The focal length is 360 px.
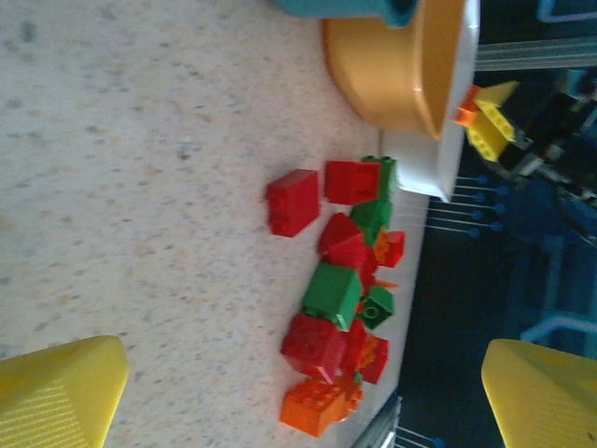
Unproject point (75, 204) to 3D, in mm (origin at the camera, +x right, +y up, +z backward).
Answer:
(-71, 6, -115)

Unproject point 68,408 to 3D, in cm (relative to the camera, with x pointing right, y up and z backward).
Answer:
(-4.7, -3.7, -7.3)

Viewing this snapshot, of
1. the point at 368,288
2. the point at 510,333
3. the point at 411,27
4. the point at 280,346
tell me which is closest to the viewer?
the point at 411,27

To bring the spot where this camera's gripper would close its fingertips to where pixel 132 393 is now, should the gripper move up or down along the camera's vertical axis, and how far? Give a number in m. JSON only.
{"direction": "down", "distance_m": 0.034}

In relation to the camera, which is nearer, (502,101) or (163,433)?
(163,433)

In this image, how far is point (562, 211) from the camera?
66.5 cm

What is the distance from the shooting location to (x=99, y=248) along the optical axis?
124 mm

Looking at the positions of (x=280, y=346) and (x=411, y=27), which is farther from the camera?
(x=280, y=346)

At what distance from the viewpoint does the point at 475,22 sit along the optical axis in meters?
0.457

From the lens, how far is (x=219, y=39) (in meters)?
0.161

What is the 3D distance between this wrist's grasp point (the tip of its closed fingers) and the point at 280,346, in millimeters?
169

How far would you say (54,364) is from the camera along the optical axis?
0.074 m

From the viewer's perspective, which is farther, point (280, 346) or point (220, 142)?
point (280, 346)

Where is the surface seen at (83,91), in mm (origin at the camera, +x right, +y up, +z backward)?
(-67, 41, -112)

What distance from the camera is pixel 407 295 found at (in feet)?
2.193

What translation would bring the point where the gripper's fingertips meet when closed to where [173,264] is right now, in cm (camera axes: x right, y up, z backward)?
(-5.5, 1.7, -6.3)

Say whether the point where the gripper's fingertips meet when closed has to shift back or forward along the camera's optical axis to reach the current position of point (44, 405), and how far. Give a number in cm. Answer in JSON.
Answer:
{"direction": "back", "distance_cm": 2.7}

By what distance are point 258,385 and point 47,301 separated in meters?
0.156

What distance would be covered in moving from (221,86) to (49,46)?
0.074m

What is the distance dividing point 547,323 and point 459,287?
160mm

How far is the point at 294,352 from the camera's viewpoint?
0.248m

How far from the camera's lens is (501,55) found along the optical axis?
28.55 inches

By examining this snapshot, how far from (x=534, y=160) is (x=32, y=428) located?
1.391 ft

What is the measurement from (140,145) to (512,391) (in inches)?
5.35

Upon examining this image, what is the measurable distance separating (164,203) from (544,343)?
0.756 metres

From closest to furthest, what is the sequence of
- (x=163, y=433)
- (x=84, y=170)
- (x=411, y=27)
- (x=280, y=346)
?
(x=84, y=170)
(x=163, y=433)
(x=411, y=27)
(x=280, y=346)

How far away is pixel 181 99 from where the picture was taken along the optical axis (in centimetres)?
14.7
